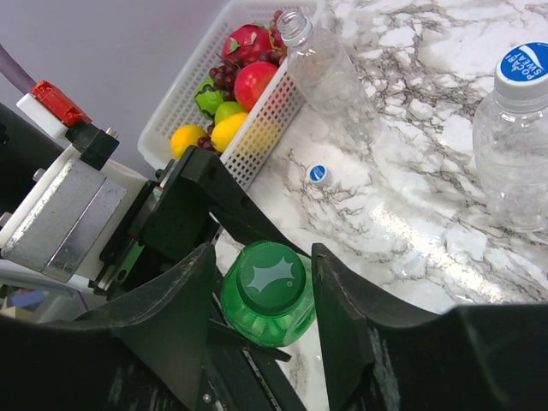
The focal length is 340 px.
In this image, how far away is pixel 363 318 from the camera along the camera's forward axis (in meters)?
0.067

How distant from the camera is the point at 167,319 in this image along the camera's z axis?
8.3 cm

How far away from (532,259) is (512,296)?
4.1 centimetres

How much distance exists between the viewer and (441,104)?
42.7 cm

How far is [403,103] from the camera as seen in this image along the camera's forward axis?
0.459 meters

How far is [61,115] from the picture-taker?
0.419 ft

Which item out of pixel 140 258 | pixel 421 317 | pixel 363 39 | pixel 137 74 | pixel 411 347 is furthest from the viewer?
pixel 137 74

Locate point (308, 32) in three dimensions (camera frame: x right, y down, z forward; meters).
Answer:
(0.031, -0.169, 0.324)

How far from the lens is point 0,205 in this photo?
175 mm

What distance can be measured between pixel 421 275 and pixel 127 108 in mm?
593

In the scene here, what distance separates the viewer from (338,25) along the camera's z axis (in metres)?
0.595

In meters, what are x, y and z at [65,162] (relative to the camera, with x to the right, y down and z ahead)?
(-0.083, -0.018, 0.132)

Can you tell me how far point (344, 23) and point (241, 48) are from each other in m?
0.187

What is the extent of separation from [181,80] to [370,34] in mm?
348

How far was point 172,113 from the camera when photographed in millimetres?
643

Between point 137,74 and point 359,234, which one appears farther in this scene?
point 137,74

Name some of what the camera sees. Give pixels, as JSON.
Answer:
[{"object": "clear blue-capped bottle", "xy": [518, 145]}, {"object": "translucent green bottle", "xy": [267, 295]}, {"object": "longer clear bottle", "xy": [330, 73]}]
